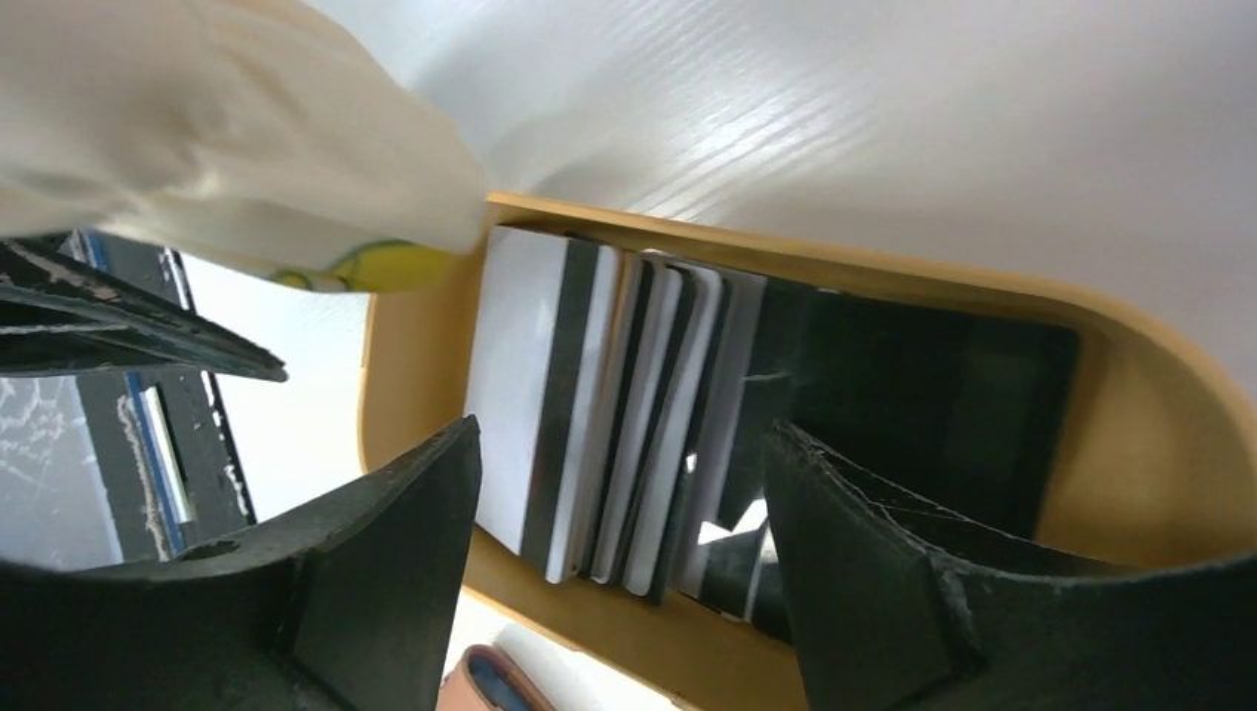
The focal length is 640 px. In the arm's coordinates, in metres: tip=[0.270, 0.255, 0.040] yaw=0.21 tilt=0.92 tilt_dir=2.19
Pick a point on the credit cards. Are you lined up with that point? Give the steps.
Credit cards: at (624, 400)
Where the gripper would land if lowered straight down: (639, 422)
Error right in the picture ~ -0.004 m
Error up in the picture ~ 0.005 m
Picture right, in the arm's axes = (cos(yaw), sin(yaw)) = (cos(0.21), sin(0.21)) = (0.978, 0.208)
Picture up, in the arm's axes = (-sin(yaw), cos(yaw)) = (-0.208, 0.978)
Move = error right * picture right + error up * picture up = -0.004 * (0.978, 0.208) + 0.005 * (-0.208, 0.978) = (-0.005, 0.004) m
Goal = tip + move = (0.270, 0.255) + (-0.005, 0.004) = (0.265, 0.259) m
Length of the move = sqrt((-0.005)**2 + 0.004**2) = 0.006 m
Lined up (within 0.02 m)? 0.006 < 0.02, so yes
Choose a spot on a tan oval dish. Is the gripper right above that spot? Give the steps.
Tan oval dish: at (888, 276)
Where the gripper would land if lowered straight down: (639, 422)
Error right in the picture ~ 0.058 m
Error up in the picture ~ 0.034 m
Picture right, in the arm's axes = (cos(yaw), sin(yaw)) = (cos(0.21), sin(0.21)) = (0.978, 0.208)
Picture up, in the arm's axes = (-sin(yaw), cos(yaw)) = (-0.208, 0.978)
Move = error right * picture right + error up * picture up = 0.058 * (0.978, 0.208) + 0.034 * (-0.208, 0.978) = (0.050, 0.045) m
Goal = tip + move = (0.270, 0.255) + (0.050, 0.045) = (0.320, 0.300) m
Length of the move = sqrt(0.050**2 + 0.045**2) = 0.067 m
Lined up (within 0.02 m)? 0.067 >= 0.02, so no
